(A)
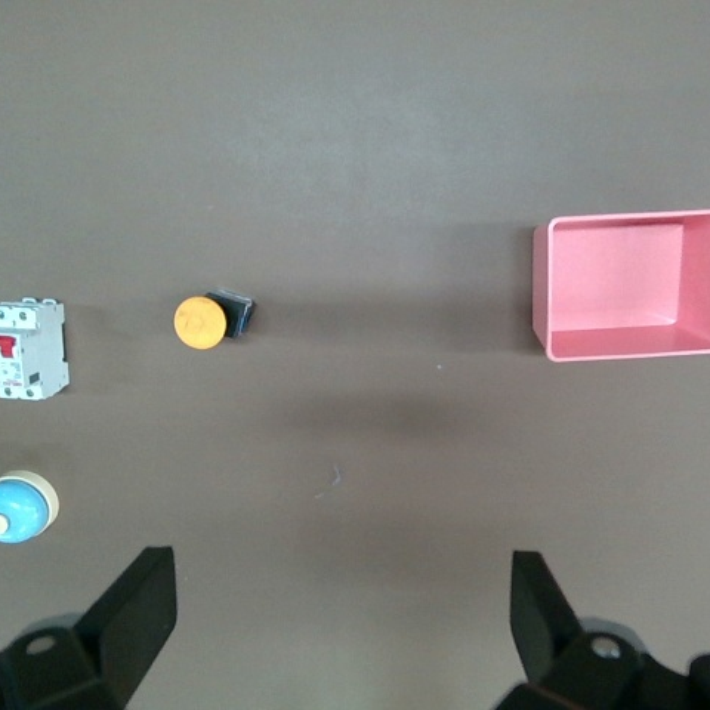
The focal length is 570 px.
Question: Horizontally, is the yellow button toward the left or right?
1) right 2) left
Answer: 2) left

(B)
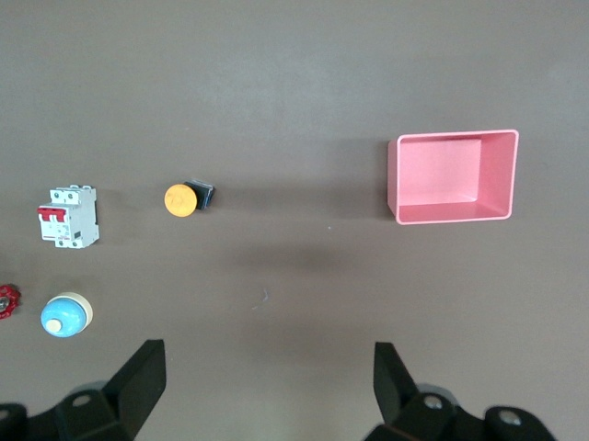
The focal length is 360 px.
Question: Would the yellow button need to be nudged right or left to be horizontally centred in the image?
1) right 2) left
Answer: 1) right

